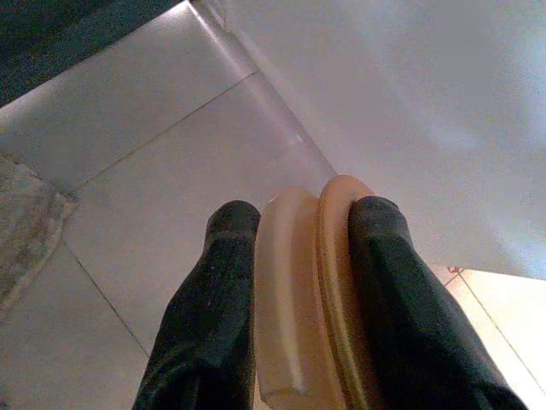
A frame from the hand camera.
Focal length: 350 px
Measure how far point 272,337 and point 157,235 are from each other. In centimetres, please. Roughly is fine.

Around 64 centimetres.

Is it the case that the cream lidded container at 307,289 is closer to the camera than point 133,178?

yes

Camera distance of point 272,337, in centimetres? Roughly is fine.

It's 6 centimetres away.

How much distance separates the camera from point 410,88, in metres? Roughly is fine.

Depth: 0.36 metres.

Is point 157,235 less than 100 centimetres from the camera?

yes

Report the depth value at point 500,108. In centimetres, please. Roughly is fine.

It's 28 centimetres away.

